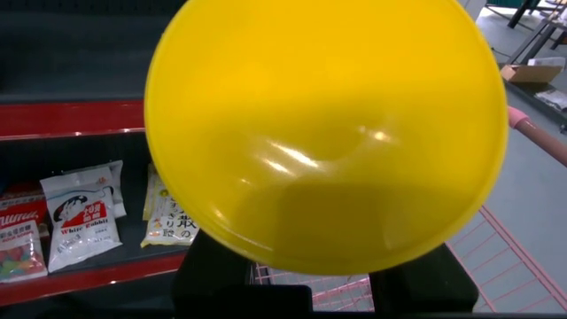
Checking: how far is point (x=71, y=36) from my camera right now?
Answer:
approx. 44.2cm
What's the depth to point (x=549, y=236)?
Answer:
approx. 140.3cm
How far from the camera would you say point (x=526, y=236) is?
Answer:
approx. 139.0cm
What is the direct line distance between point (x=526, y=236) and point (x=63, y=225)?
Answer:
approx. 183.9cm
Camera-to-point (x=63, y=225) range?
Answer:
approx. 61.3cm
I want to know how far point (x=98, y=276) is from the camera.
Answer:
approx. 61.2cm
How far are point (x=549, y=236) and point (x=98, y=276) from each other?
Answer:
approx. 187.8cm
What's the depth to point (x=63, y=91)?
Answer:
approx. 33.8cm
